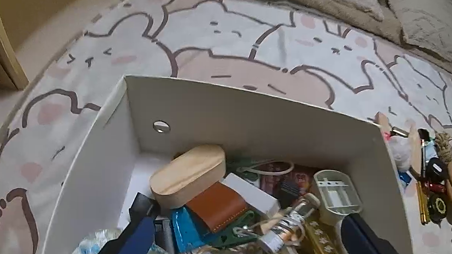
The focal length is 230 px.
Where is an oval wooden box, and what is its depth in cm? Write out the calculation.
Pixel: (188, 172)
Opposite edges: (154, 198), (224, 151)
Apparent span = √((224 − 154)² + (198 − 151)²) = 84 px
Physical span ≈ 8.6 cm
Distance = focal length × physical span / apparent span = 230 × 8.6 / 84 = 23.5 cm
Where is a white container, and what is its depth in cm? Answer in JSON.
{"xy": [247, 115], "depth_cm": 21.3}
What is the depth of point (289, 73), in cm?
42.0
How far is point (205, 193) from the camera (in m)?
0.22
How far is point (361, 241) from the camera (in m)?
0.08
